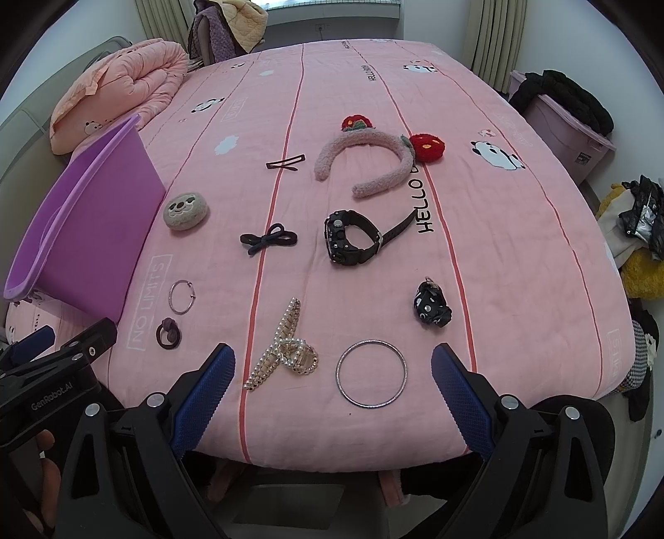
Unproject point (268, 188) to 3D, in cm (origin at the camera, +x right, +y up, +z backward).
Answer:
(-10.4, 15.1, -38.1)

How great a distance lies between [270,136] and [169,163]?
271 millimetres

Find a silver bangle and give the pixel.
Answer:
(371, 374)

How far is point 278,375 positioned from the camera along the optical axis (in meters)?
0.26

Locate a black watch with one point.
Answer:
(350, 236)

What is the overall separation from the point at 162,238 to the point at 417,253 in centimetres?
40.1

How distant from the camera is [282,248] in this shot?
0.33 metres

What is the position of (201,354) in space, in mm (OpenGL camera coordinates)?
(-158, -85, -267)

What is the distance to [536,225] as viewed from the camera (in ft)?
1.01

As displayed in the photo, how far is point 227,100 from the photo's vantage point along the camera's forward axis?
24.68 inches

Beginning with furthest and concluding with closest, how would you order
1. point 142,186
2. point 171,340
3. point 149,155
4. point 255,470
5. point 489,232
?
1. point 149,155
2. point 255,470
3. point 142,186
4. point 489,232
5. point 171,340

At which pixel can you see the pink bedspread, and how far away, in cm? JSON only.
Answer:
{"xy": [518, 248], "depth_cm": 29.4}

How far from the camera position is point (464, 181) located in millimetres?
357

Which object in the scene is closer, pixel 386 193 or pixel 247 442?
pixel 247 442

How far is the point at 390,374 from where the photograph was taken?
24.7 centimetres

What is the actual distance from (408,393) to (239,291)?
22.9 cm

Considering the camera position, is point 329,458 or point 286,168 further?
point 286,168

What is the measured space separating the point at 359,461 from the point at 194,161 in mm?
619

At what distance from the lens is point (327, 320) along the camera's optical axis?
27.9cm

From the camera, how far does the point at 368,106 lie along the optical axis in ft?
1.62
